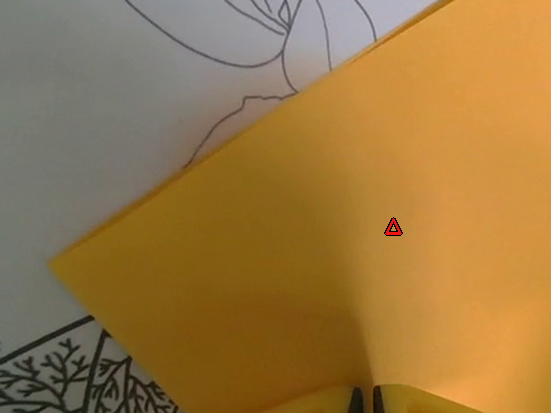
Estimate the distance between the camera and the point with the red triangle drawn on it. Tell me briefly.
8.8 centimeters.
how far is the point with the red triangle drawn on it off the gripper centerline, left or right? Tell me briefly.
Probably 0.4 centimeters to the right.
